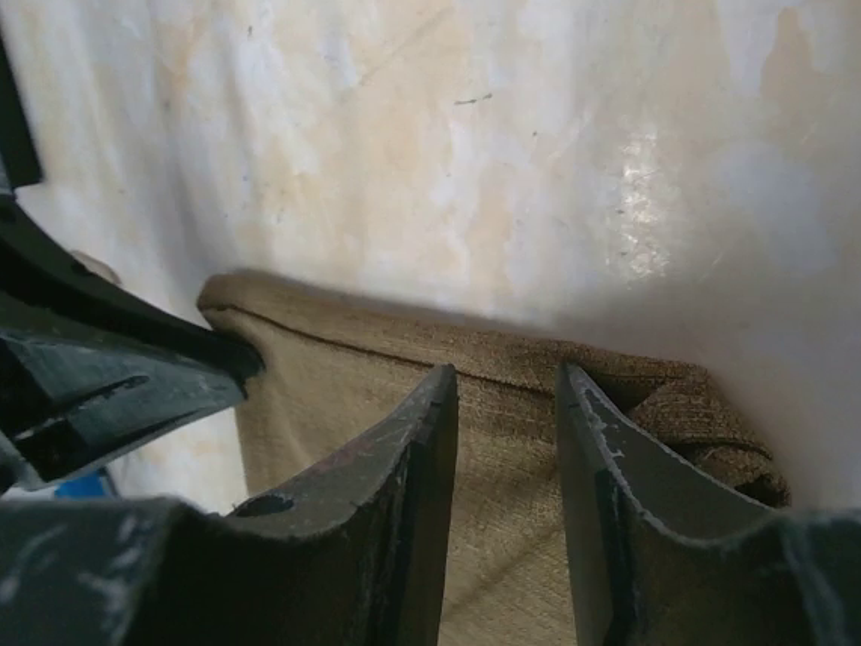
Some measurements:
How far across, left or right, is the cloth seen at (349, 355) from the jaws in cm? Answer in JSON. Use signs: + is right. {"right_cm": -5.3}
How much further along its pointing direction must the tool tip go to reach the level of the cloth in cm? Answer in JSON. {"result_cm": 3.9}
